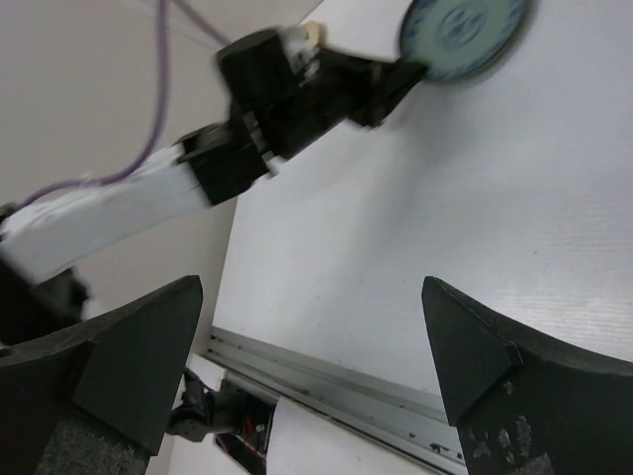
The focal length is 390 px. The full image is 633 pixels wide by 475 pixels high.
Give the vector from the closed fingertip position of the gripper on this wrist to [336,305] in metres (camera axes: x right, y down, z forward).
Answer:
(0.021, 0.075, 0.370)

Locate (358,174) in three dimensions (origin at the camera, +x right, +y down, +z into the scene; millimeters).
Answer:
(47, -84, 547)

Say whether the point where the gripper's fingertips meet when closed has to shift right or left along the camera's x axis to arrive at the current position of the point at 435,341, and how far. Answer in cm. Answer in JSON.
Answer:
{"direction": "right", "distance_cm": 4.3}

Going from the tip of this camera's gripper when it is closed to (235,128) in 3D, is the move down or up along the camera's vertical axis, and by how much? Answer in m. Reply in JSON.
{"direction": "up", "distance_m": 0.118}

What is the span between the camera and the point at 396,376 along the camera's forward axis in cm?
40.9

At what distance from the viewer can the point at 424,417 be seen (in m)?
0.37

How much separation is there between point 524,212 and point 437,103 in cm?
18.3

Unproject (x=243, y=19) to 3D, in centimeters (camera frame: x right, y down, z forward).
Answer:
(-19.3, -50.8, 90.9)

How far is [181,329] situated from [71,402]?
0.06 m

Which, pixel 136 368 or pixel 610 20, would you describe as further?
pixel 610 20

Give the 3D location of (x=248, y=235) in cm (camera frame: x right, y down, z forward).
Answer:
(-16.0, 0.1, 81.3)

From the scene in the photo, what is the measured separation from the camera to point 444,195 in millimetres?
413

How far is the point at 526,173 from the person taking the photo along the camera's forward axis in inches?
13.50

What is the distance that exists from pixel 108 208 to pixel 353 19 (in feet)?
1.74

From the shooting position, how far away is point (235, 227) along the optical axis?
0.88 m

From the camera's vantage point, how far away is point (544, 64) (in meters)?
0.35

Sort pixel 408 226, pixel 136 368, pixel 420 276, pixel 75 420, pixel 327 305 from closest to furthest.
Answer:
pixel 75 420 → pixel 136 368 → pixel 420 276 → pixel 408 226 → pixel 327 305

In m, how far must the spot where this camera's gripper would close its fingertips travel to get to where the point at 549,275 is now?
0.24

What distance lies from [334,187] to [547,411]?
534 mm

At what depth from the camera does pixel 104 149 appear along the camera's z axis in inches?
32.31

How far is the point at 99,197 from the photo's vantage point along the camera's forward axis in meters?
0.35

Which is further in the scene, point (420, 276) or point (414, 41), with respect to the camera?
point (414, 41)

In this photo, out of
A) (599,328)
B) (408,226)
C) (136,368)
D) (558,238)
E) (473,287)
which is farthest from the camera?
(408,226)

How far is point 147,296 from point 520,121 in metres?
0.36

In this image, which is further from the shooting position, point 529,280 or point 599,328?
point 529,280

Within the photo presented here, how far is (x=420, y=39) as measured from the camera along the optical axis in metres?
0.47

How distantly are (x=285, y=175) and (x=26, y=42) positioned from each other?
585mm
